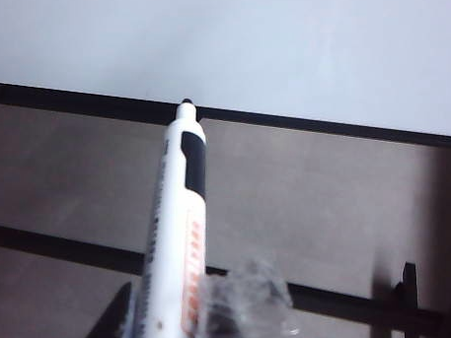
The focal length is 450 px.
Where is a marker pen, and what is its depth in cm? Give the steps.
Position in the image: (175, 252)
Edge pixels: (150, 226), (204, 234)
Size in the image = sqrt((204 - 150)**2 + (234 - 226)**2) = 55 px
Actual size ~ 1.4 cm
Distance = focal length * actual size / size in the image = 450 * 1.4 / 55 = 11.5 cm
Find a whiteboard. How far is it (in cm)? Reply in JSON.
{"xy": [377, 15], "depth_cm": 40.9}
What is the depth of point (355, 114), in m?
0.476
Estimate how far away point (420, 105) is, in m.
0.452
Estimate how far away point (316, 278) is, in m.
1.163
